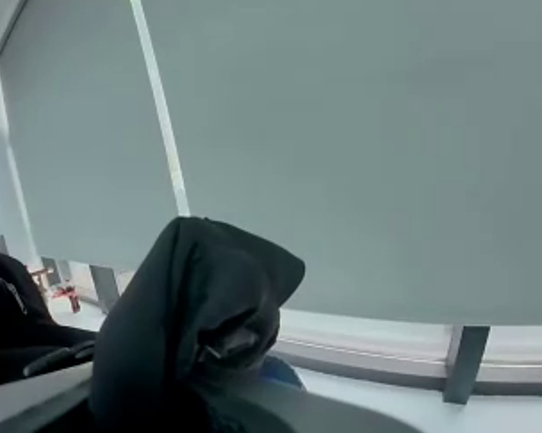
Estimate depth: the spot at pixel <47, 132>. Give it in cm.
110.4 cm
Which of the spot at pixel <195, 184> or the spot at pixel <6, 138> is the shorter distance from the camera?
the spot at pixel <195, 184>
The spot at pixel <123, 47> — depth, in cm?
79.0 cm
